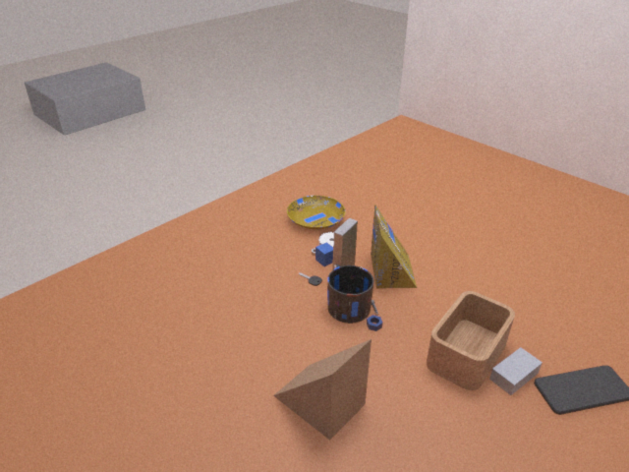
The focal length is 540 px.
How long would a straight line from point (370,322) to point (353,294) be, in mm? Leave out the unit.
66
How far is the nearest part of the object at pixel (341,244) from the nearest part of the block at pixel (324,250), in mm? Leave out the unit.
26
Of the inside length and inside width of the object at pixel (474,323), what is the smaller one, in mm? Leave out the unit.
80
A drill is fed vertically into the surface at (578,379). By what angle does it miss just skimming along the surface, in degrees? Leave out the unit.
90
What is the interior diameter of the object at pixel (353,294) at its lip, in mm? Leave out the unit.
79
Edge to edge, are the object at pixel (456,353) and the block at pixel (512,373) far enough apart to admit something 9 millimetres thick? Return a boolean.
false
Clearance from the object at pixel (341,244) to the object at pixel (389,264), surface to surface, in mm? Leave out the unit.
38
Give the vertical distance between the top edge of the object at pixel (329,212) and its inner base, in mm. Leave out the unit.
17
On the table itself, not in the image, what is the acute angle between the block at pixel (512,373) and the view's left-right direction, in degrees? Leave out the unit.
38
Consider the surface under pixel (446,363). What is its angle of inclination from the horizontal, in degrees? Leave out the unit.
90
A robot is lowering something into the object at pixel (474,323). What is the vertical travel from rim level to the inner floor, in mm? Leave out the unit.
63
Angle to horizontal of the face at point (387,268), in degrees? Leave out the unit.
90
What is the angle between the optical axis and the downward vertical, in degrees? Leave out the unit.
54
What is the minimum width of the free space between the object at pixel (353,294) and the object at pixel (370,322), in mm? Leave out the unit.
10
